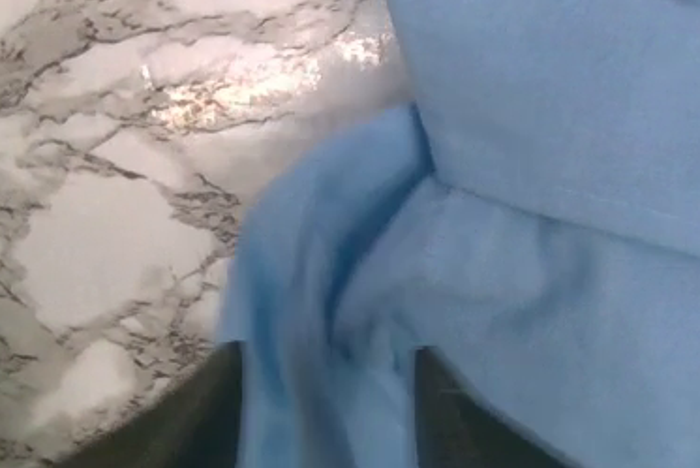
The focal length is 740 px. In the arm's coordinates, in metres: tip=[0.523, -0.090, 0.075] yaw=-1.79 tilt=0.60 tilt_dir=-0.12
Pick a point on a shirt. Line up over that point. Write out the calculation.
Shirt: pixel (657, 194)
Spot straight below the gripper: (347, 291)
Offset right in the image ~ 0.074 m
Offset up in the image ~ 0.028 m
Image right, in the arm's axes = (cos(yaw), sin(yaw)) = (cos(-1.79), sin(-1.79)) = (-0.217, -0.976)
Image up, in the arm's axes = (-sin(yaw), cos(yaw)) = (0.976, -0.217)
Move = offset right * image right + offset up * image up = 0.074 * (-0.217, -0.976) + 0.028 * (0.976, -0.217) = (0.011, -0.078) m
Goal = tip + move = (0.523, -0.090) + (0.011, -0.078) = (0.534, -0.168) m
Distance to move = sqrt(0.011**2 + (-0.078)**2) = 0.079 m
Lined up before the move (within 0.02 m)? 0.079 >= 0.02, so no
